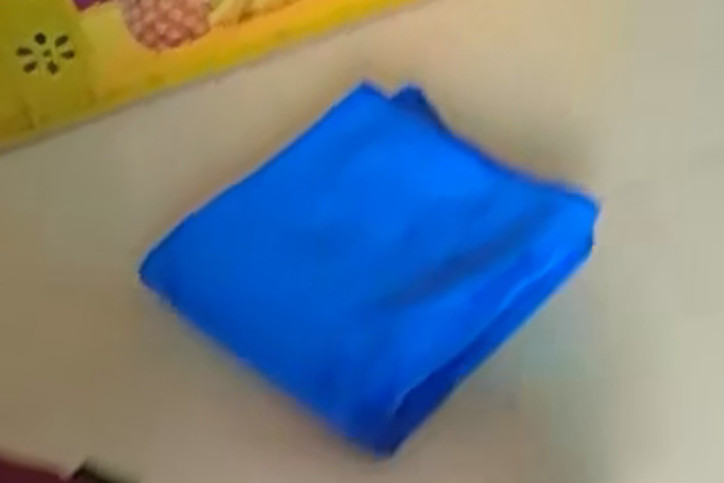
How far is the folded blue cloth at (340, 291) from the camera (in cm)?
58.6
